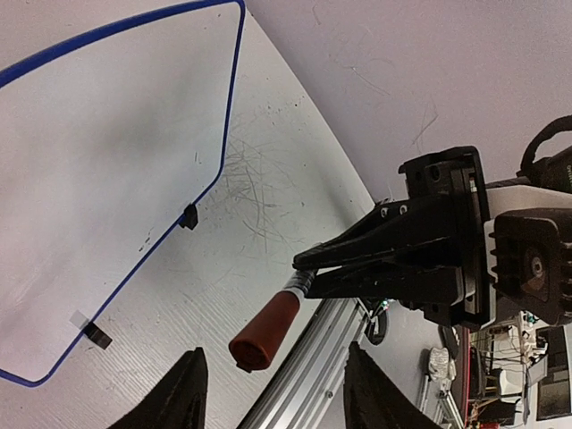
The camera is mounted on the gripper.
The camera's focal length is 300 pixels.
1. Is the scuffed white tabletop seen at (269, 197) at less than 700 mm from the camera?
yes
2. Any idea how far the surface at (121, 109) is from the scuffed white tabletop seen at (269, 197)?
Around 308 mm, point to point.
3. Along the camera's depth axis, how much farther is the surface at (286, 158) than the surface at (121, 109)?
The surface at (286, 158) is 352 mm farther back.
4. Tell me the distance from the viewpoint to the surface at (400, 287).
I'd estimate 135 mm.
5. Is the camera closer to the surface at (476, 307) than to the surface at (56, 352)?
yes
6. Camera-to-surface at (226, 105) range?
The camera is 278 mm from the surface at (226, 105).
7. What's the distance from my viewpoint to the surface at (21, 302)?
It's roughly 125 mm from the lens.
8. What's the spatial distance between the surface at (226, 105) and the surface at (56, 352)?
Roughly 267 mm.
